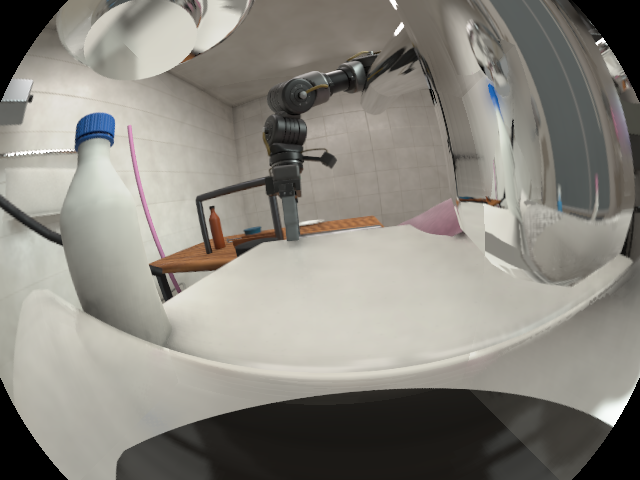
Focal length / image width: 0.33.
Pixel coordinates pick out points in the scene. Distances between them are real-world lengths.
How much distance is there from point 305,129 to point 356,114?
2.665m

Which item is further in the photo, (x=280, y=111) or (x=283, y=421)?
(x=280, y=111)

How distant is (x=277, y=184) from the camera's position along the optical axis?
1.134ft

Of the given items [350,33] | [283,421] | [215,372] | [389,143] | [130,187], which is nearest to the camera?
[215,372]

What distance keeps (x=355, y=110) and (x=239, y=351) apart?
308.1 centimetres

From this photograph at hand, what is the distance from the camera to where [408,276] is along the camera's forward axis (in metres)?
0.150

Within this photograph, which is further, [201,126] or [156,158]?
[201,126]

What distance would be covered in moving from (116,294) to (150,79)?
2453mm

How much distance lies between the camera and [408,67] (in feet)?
0.206

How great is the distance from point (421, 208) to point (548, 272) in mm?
3014

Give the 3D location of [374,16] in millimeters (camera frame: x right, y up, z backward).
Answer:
(516, 2118, -1119)

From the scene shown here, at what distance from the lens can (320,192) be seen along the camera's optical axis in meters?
2.837

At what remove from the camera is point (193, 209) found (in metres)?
1.942

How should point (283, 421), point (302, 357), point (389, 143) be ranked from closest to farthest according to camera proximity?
point (283, 421), point (302, 357), point (389, 143)

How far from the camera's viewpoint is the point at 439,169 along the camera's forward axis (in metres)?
2.495

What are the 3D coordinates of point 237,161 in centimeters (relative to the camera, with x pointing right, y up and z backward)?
(-127.2, 121.1, -291.1)

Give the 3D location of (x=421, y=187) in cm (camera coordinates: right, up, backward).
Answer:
(139.9, 72.4, -260.0)

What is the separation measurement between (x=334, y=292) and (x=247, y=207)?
10.353 ft

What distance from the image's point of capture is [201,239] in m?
2.038

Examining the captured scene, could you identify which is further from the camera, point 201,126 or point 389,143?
point 389,143

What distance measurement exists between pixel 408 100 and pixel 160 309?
330.3 centimetres

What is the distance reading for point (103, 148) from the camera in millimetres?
71

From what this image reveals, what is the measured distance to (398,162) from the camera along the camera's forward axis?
2.577 m
